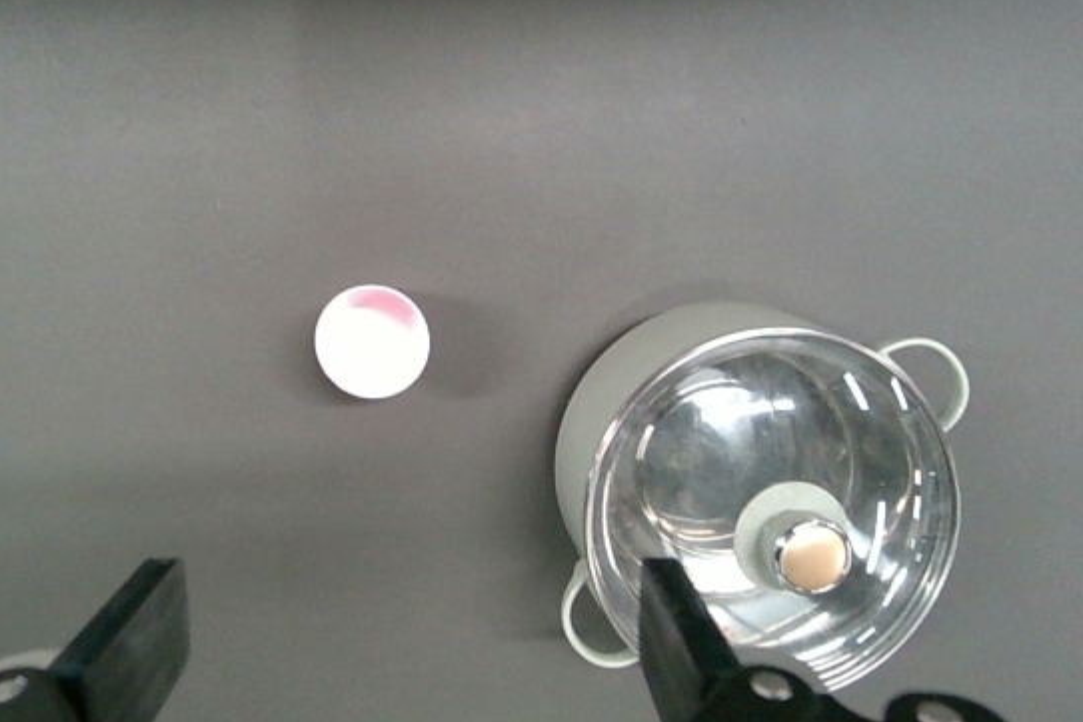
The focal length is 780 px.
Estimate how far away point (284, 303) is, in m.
0.597
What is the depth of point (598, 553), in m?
0.501
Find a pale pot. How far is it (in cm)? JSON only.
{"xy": [766, 501], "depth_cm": 44.9}
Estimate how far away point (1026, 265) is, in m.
0.601
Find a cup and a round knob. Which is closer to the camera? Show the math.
Cup: pixel (372, 345), depth: about 56.7 cm
Round knob: pixel (814, 555), depth: about 43.0 cm
Comparison: 43.0 < 56.7
Closer: round knob
